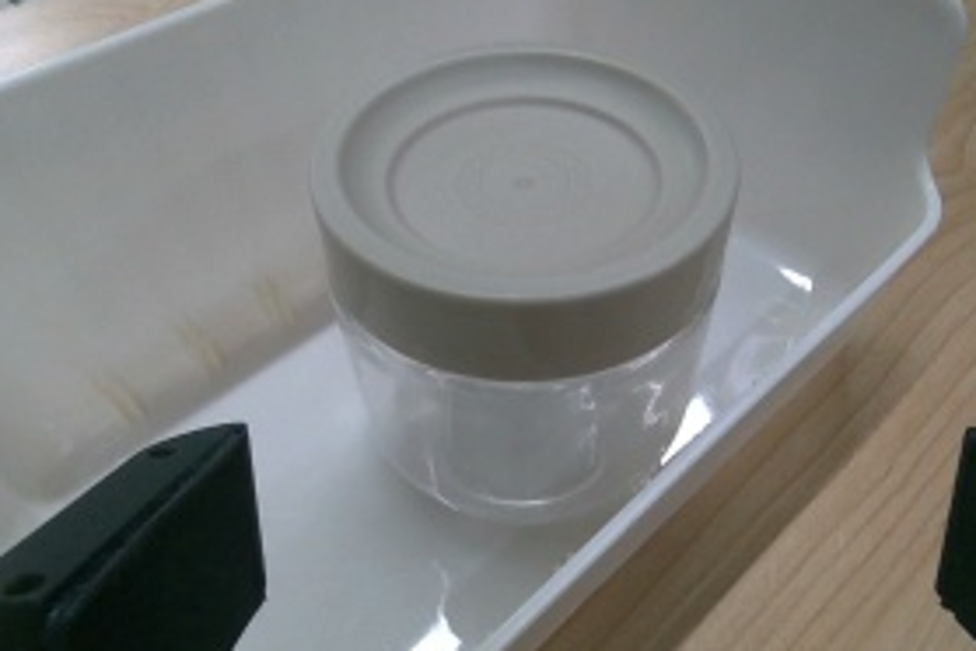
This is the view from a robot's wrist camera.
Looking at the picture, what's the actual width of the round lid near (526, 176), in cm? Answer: 6.9 cm.
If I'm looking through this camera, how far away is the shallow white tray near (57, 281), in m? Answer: 0.177 m.
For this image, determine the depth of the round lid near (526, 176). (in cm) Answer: 14.3 cm.
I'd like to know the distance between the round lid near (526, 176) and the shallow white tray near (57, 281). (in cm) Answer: 11.7 cm.
